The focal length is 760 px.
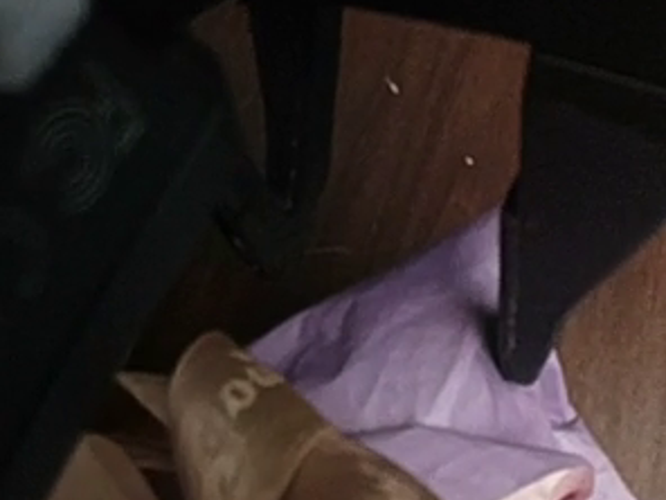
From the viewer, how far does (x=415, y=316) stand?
12.4 centimetres

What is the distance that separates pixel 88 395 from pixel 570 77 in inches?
1.83

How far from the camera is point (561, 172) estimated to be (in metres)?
0.072

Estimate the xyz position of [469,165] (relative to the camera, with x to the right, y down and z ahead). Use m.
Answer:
(0.037, -0.023, 0.205)

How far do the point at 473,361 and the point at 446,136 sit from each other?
0.101m

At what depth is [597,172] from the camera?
70 millimetres

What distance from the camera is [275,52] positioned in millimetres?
140

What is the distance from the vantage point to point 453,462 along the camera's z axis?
0.358 ft

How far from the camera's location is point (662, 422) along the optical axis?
0.175 metres

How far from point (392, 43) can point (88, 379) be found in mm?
196

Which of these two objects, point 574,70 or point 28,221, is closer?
point 28,221

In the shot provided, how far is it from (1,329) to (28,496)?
0.012 m

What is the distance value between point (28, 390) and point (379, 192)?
165mm

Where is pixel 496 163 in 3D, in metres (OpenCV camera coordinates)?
(0.045, -0.024, 0.206)

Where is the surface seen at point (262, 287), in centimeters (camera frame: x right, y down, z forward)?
(-1.8, 0.9, 18.9)

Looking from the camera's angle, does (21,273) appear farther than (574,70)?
No

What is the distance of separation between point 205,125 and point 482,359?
8.5 centimetres

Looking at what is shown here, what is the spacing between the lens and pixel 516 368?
0.118 metres

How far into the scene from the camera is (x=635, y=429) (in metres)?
0.174

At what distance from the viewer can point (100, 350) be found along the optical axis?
4.4 centimetres

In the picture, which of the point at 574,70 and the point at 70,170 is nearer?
the point at 70,170
